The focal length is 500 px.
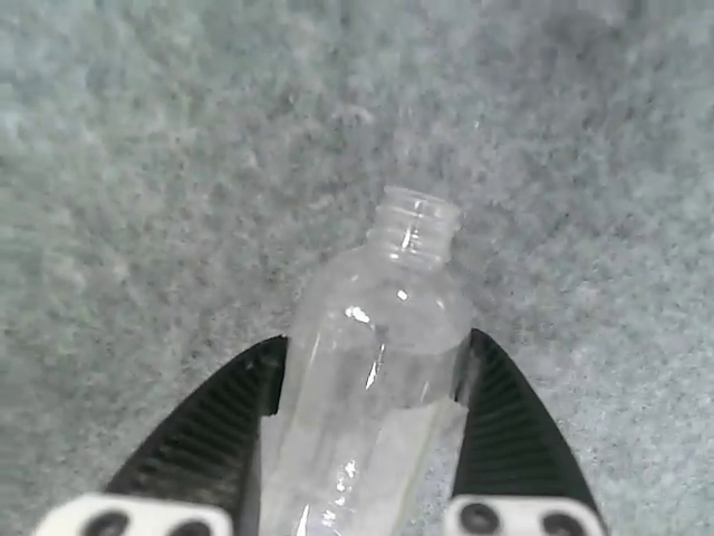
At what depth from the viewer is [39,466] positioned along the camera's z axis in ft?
0.50

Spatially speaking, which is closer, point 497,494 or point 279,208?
point 497,494

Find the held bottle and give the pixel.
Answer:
(379, 380)

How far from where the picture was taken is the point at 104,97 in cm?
12.2

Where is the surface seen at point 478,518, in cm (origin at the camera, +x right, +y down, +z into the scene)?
(1.7, 3.7, 7.6)

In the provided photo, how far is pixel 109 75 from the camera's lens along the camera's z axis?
12.1 centimetres

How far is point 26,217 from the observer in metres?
0.13

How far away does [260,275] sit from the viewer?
0.475 ft

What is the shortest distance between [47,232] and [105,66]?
4.5cm

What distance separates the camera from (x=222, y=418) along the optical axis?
0.324ft

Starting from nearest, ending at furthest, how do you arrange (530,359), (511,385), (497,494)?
(497,494) → (511,385) → (530,359)

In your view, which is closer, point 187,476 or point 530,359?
point 187,476

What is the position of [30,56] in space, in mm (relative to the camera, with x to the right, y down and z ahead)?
(-77, -49, 115)

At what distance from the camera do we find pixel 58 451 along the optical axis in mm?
153

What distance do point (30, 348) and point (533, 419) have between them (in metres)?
0.13

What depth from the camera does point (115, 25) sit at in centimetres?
11.6

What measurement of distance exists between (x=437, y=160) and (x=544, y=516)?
0.332ft

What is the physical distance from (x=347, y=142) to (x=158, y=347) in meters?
0.08
